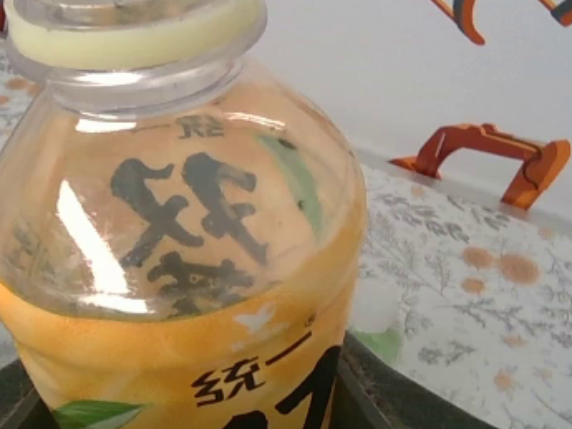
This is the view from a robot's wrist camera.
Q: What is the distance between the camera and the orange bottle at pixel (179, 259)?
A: That's 7.6 centimetres.
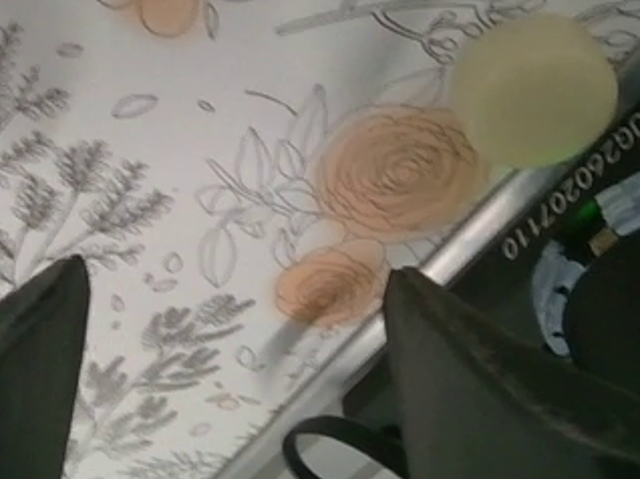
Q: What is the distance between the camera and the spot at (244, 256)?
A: That's 19.4 centimetres.
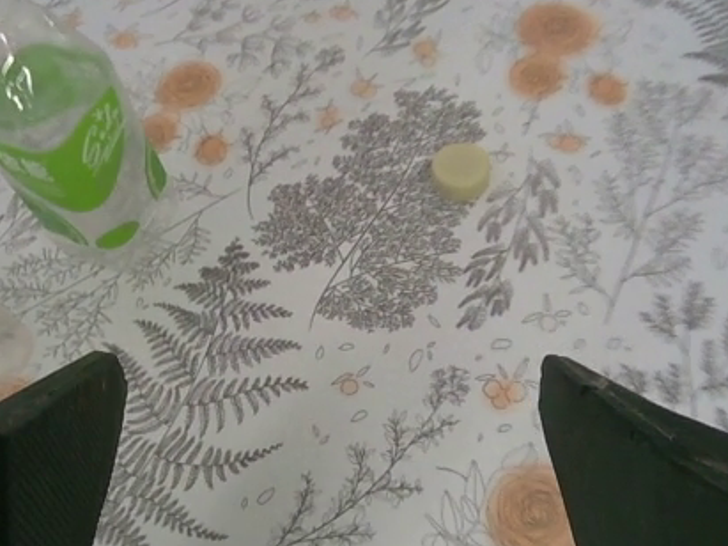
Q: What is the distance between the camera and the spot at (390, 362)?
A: That's 31.4 centimetres.
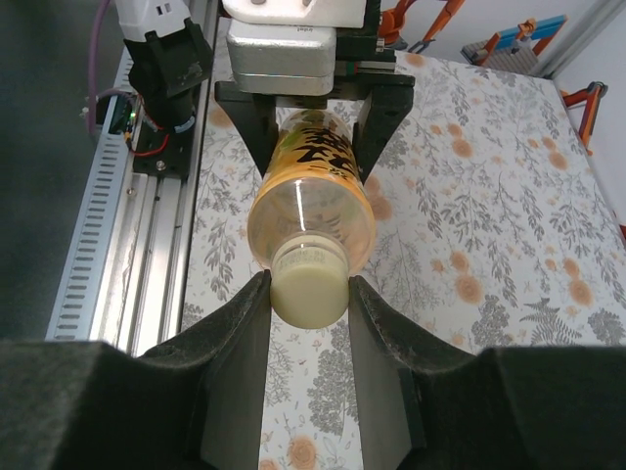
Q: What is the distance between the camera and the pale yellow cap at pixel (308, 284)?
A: That's 13.7 centimetres.
